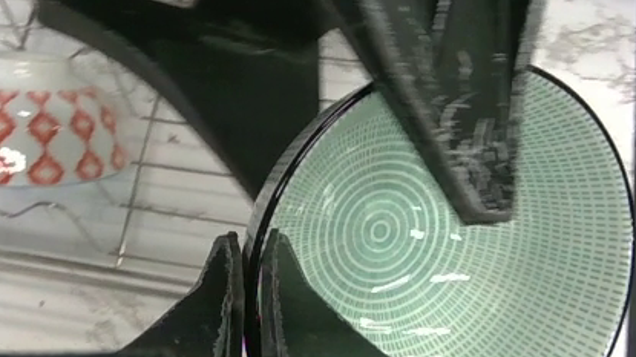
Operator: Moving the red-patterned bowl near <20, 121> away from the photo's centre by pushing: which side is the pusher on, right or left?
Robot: right
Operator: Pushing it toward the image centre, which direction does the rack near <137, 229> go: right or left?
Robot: right
